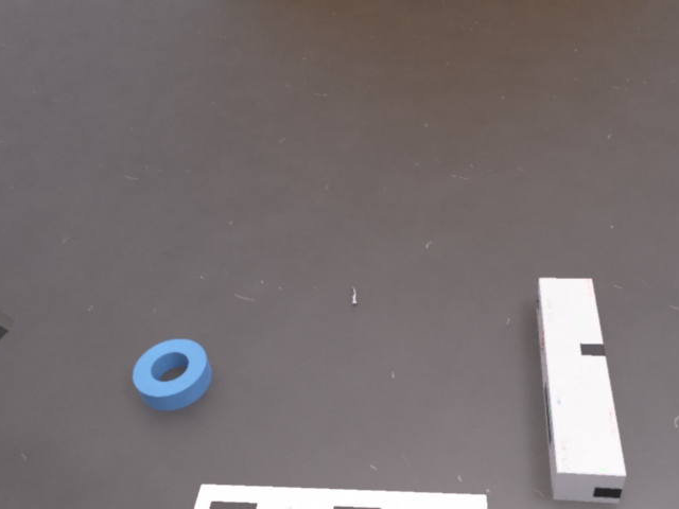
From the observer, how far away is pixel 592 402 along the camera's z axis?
0.49 meters

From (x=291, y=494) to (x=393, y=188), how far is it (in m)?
0.40

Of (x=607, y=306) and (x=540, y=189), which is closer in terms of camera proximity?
(x=607, y=306)

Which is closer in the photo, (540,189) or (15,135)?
(540,189)

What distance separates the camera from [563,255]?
657 millimetres

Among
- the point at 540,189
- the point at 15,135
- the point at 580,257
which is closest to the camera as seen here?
the point at 580,257

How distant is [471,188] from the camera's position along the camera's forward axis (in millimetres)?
756

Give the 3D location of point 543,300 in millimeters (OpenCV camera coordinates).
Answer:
(170, 38, 566)

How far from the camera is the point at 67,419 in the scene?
58.3 centimetres

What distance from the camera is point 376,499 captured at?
1.457ft

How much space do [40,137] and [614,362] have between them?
0.79 metres

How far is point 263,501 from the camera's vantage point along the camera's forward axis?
45.4 cm

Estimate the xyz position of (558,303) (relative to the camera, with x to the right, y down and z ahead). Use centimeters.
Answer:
(18.1, 4.1, 56.2)

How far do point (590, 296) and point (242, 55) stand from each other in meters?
0.72

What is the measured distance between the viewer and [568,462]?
45.4 cm

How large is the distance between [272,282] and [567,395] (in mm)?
305

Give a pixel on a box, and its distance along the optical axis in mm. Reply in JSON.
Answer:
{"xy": [577, 395], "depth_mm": 493}

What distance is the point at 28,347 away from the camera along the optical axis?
65.3cm
